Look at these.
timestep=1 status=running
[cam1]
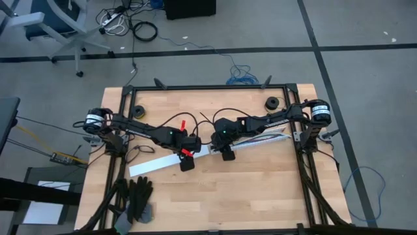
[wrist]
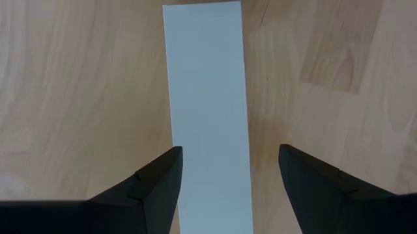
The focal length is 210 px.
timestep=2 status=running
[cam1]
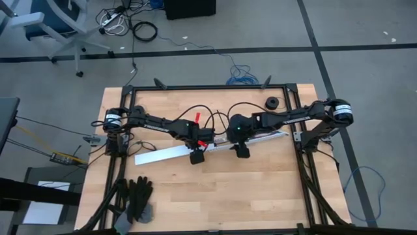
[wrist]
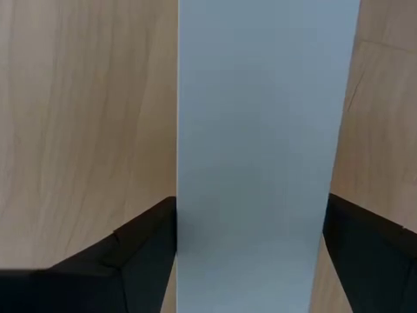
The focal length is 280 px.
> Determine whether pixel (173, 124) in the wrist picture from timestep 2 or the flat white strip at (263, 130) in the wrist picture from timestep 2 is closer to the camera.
the flat white strip at (263, 130) in the wrist picture from timestep 2
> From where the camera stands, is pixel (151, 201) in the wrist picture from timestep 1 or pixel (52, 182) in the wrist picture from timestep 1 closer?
pixel (151, 201) in the wrist picture from timestep 1
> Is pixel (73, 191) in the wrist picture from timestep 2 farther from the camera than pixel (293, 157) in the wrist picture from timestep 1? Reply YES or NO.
YES
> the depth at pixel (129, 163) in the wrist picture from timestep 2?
approx. 5.4 inches
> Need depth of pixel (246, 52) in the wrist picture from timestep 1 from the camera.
approx. 5.7 inches
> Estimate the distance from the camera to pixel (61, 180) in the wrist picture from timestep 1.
approx. 5.9 inches
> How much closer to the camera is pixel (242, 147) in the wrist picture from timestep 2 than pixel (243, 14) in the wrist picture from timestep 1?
2.2 inches
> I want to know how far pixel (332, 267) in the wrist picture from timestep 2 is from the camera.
approx. 5.5 inches
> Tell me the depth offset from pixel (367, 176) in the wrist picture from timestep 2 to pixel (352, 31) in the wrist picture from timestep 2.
approx. -2.1 inches
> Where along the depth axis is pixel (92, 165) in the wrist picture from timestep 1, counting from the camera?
approx. 5.8 inches
